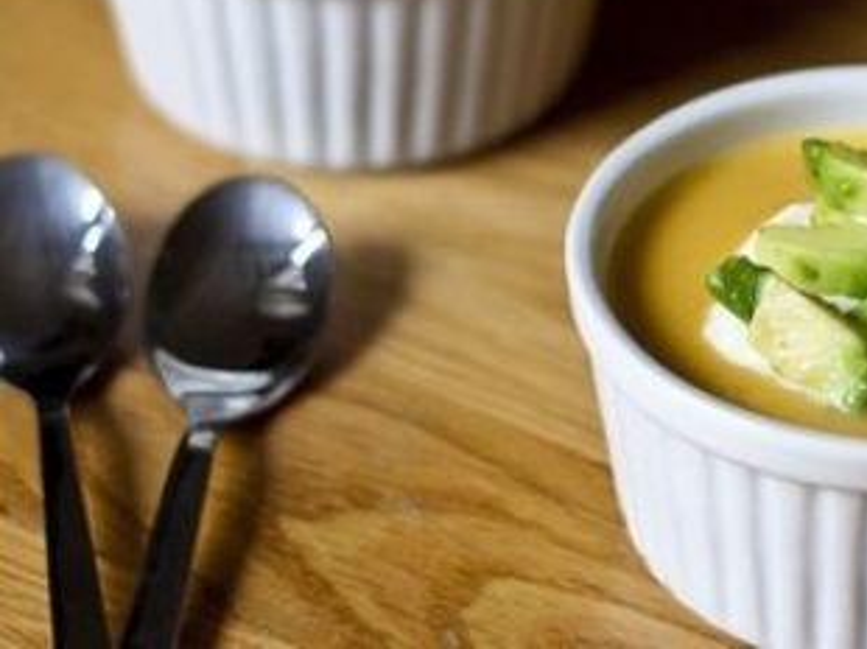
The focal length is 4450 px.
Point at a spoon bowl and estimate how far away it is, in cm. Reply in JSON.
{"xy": [239, 300], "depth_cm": 68.0}
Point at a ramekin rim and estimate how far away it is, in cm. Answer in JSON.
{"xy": [790, 432], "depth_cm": 60.2}
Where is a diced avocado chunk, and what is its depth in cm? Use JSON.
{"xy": [834, 255], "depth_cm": 62.1}
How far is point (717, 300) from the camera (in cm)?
62.9
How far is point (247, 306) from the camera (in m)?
0.679
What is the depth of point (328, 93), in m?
0.723
